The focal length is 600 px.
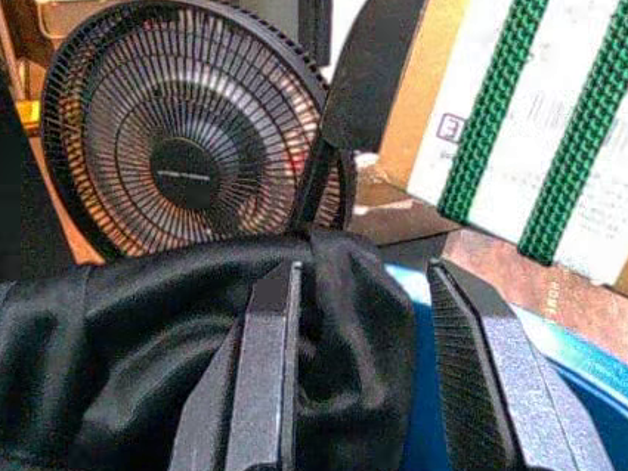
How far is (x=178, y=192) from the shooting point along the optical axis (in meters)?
0.571

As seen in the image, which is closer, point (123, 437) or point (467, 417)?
point (467, 417)

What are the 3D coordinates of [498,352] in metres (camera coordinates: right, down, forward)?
(0.025, 0.016, 0.083)

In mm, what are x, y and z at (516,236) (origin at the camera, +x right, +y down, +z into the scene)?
(90, 1, 267)

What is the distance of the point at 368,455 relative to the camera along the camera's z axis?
0.200 m

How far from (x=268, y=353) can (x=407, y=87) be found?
22.2 cm

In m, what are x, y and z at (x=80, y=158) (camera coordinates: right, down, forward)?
(-0.233, -0.077, 0.587)

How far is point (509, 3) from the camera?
0.244 m

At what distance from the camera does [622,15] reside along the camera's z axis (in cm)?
22.3

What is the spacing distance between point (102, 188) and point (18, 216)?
0.277ft

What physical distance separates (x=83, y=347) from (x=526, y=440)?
0.140m

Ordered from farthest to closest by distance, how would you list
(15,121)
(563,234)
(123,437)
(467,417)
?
1. (15,121)
2. (563,234)
3. (123,437)
4. (467,417)

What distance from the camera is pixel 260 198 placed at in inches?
21.48

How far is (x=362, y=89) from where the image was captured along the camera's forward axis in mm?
377

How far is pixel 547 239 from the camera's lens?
260mm

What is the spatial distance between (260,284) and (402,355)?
113 millimetres

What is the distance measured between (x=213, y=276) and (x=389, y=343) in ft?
0.203

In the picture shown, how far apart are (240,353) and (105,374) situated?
0.117m

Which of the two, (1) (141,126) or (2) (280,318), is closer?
(2) (280,318)

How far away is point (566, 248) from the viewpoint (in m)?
0.256

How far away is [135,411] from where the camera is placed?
7.01 inches

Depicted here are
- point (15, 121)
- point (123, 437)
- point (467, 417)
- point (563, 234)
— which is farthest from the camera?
point (15, 121)

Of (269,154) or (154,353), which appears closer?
(154,353)
